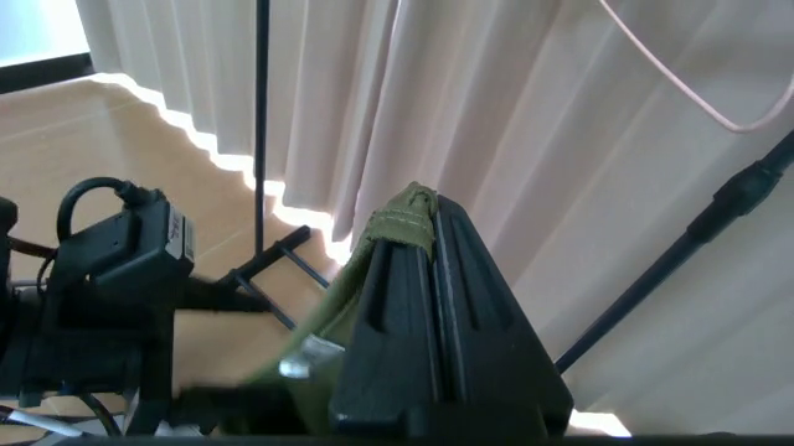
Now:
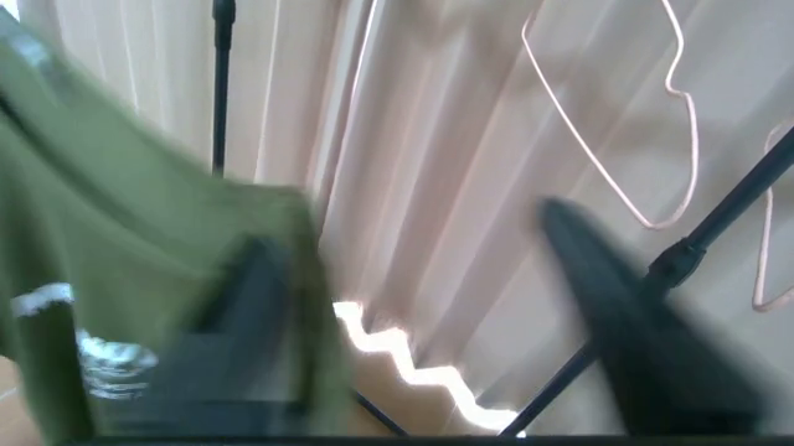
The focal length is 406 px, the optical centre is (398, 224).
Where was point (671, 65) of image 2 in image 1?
out of view
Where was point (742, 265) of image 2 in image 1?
out of view
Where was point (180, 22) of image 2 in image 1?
out of view
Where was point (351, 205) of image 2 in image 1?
[392, 153]
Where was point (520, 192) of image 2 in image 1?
[569, 135]
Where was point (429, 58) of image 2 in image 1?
out of view
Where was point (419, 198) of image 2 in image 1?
[462, 145]
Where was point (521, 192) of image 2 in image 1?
[570, 135]
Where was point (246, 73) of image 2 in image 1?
[287, 18]
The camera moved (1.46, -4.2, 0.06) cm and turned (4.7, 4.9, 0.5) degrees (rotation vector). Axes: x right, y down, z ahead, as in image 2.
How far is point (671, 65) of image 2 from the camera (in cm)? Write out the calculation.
In image 1: out of view, so can't triangulate
Depth by eye ≈ 55.9 cm
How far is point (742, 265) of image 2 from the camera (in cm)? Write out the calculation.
In image 1: out of view, so can't triangulate
Depth by eye ≈ 66.2 cm
